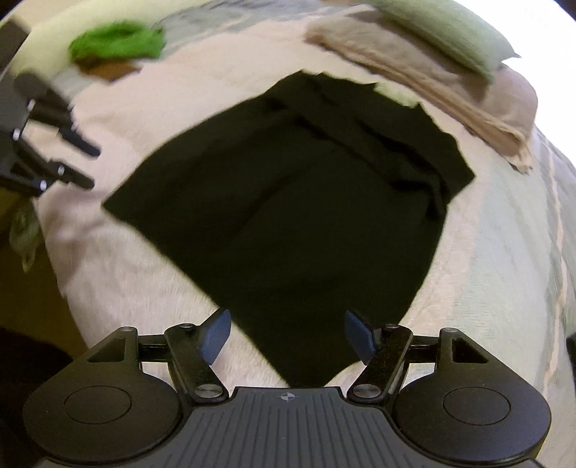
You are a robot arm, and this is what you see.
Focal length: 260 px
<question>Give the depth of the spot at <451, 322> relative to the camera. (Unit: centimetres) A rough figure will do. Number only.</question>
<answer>26</answer>
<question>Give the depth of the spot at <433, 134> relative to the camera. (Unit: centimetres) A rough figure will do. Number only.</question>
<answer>41</answer>
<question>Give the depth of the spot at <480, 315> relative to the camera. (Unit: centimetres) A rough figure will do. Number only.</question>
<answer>27</answer>
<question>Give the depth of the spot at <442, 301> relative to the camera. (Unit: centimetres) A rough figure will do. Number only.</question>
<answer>27</answer>
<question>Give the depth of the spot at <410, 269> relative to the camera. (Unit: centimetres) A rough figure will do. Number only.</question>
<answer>28</answer>
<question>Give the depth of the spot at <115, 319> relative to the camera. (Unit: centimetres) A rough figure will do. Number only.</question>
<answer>22</answer>
